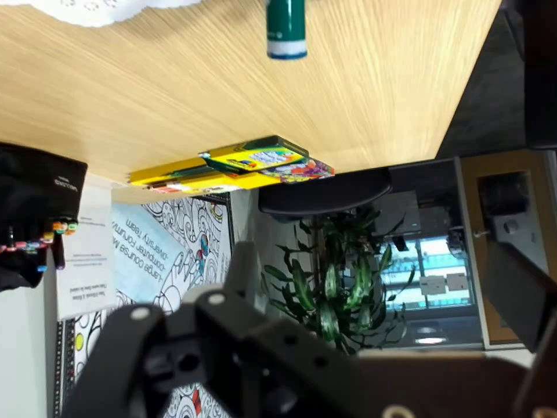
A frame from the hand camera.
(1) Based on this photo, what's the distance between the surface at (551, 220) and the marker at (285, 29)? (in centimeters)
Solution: 488.0 cm.
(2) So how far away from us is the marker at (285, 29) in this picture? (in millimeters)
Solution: 193 mm.
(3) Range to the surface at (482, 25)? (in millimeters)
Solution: 432 mm.
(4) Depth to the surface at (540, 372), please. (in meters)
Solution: 0.079 m.
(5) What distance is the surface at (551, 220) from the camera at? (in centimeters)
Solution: 422.3 cm.
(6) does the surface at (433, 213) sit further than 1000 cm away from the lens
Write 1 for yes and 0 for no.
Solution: 0
